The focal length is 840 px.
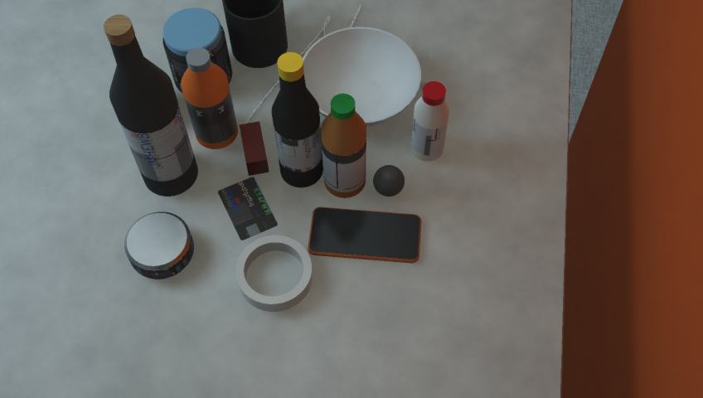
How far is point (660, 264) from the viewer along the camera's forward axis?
1.053 m

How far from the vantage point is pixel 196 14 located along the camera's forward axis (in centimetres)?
118.0

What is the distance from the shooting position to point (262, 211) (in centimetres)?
114.2

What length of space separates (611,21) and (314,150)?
1.505 metres

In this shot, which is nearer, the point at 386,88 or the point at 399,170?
the point at 399,170

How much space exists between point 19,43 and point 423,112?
647 mm

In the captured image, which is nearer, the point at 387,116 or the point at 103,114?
the point at 387,116

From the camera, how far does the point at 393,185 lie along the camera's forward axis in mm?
1121

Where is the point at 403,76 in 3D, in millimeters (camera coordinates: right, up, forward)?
(75, 178, 1229)

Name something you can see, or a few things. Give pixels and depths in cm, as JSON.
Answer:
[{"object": "card", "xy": [247, 208], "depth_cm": 114.4}, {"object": "jar", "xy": [191, 36], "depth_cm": 116.0}, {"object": "can", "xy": [159, 245], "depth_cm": 107.8}]

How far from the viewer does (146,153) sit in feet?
3.496

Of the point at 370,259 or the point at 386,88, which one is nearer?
the point at 370,259

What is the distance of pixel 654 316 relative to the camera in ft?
3.443

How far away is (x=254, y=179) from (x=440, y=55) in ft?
1.140

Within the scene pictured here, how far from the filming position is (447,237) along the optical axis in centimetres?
112.0

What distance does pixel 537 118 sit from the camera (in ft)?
3.993

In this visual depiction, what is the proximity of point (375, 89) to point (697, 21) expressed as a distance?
44.5 cm

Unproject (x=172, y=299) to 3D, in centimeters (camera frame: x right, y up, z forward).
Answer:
(-22.8, -12.9, 107.8)
